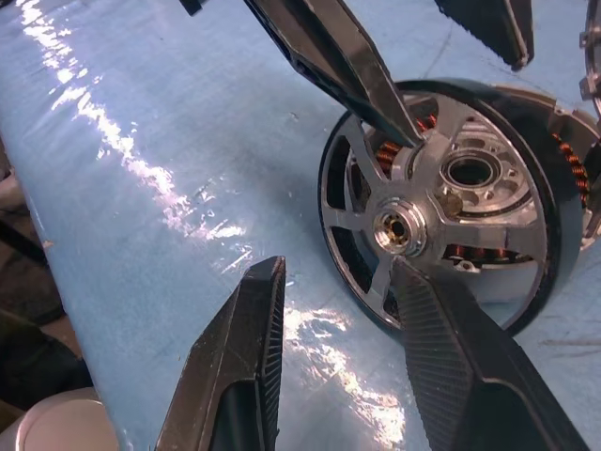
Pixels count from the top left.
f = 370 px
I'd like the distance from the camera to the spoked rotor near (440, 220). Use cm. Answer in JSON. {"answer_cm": 10.8}
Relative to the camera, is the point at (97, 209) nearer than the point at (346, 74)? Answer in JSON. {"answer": false}
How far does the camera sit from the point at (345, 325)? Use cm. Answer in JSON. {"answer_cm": 14.0}
